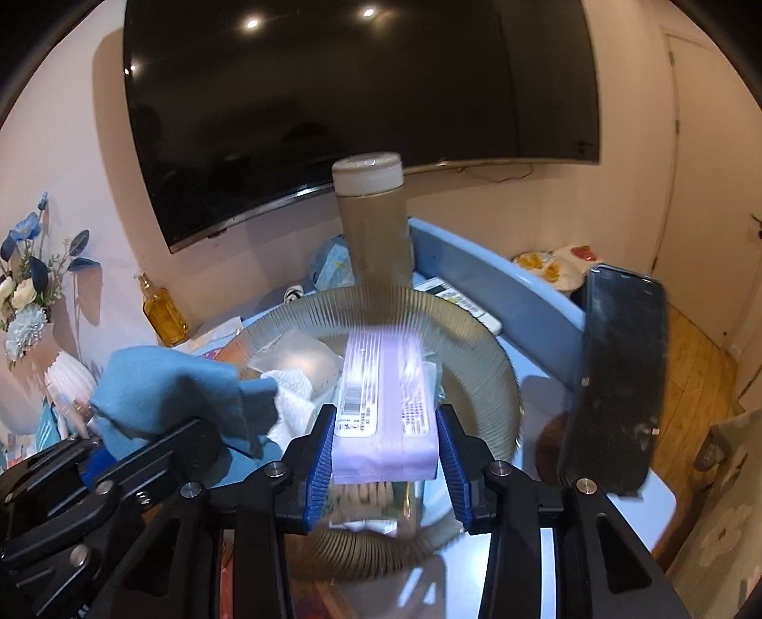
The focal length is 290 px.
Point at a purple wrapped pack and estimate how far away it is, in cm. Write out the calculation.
Location: (386, 381)
Endpoints: (336, 406), (435, 404)
Span in pixels = sqrt((435 - 336)^2 + (406 - 404)^2) = 99 px
Physical span ≈ 3.9 cm
Depth = focal length * physical span / span in pixels = 290 * 3.9 / 99 = 11.4 cm
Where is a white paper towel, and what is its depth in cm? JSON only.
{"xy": [295, 386], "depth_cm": 21.7}
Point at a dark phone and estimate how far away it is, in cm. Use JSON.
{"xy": [614, 381], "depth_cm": 15.8}
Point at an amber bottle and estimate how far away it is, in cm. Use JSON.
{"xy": [164, 310], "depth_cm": 36.5}
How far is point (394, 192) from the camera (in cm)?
26.2
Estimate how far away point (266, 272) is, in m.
0.458
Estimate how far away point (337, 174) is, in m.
0.254
